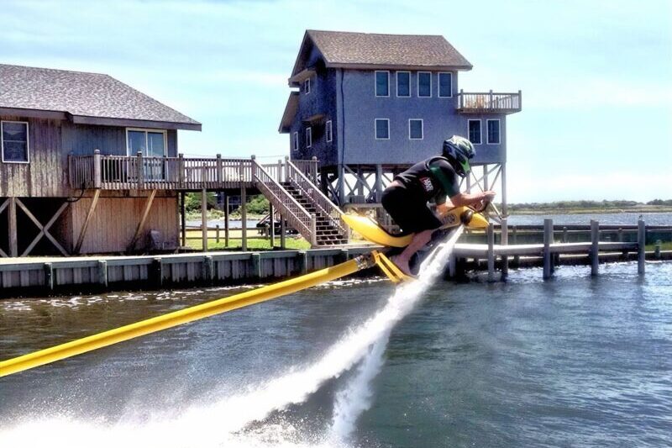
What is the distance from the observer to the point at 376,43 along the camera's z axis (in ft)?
146

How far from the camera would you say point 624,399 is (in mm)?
13117

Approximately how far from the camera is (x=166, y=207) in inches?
1272

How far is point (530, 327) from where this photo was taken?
66.7 feet

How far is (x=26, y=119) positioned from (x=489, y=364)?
68.8ft

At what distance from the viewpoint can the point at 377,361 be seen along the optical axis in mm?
10875

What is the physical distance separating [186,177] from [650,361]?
64.1 feet

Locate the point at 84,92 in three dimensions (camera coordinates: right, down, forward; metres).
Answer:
(-10.53, -5.49, 31.91)

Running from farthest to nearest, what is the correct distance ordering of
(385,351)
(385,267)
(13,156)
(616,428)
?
(13,156) > (385,351) > (616,428) > (385,267)

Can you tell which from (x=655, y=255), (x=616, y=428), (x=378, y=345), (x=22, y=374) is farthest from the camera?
(x=655, y=255)

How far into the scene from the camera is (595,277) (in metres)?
32.3

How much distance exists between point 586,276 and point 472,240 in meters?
12.7

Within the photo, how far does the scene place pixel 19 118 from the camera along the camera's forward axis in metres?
28.7

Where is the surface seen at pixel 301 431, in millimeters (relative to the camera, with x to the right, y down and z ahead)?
(-481, 2935, 10781)

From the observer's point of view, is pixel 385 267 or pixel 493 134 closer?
pixel 385 267

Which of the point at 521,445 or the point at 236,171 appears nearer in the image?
the point at 521,445

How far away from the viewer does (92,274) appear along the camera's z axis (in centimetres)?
2586

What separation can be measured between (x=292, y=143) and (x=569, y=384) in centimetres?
3834

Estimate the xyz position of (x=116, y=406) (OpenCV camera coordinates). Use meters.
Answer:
(-3.45, 2.86, 11.97)

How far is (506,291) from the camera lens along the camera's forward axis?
2811cm

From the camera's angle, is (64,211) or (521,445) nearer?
(521,445)

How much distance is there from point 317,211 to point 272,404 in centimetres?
1933

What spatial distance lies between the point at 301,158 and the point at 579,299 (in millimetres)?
26128
